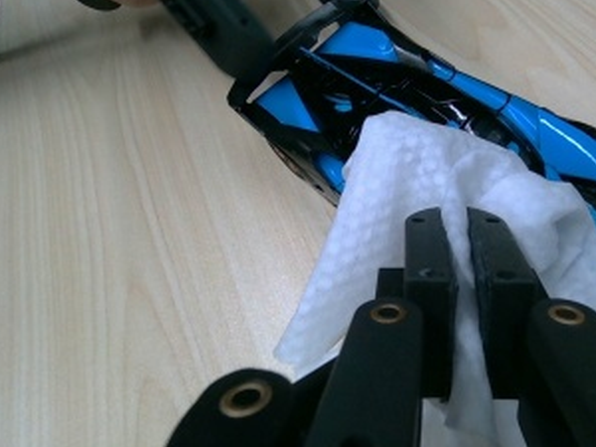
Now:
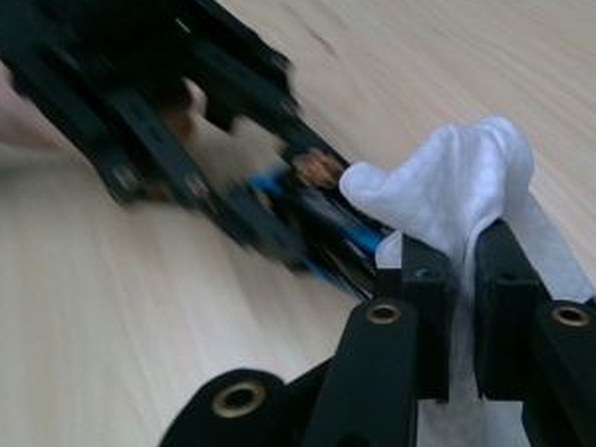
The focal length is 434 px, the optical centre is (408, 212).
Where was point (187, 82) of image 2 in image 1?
moved
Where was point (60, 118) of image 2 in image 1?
moved
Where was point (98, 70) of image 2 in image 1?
out of view
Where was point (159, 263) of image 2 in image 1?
[185, 157]
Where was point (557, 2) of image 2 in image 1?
out of view
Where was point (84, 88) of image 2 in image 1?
out of view
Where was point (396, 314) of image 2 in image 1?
on the gripper
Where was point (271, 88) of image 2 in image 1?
moved
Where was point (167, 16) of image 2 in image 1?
out of view
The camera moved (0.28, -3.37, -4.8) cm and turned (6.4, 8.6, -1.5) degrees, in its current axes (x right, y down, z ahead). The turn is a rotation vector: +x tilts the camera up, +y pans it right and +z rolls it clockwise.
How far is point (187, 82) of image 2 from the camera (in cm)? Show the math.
Same point in image 1: it moved, so can't triangulate
Depth by eye: about 20.1 cm
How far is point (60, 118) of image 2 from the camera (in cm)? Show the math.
Same point in image 1: it moved, so can't triangulate
Depth by eye: about 14.7 cm
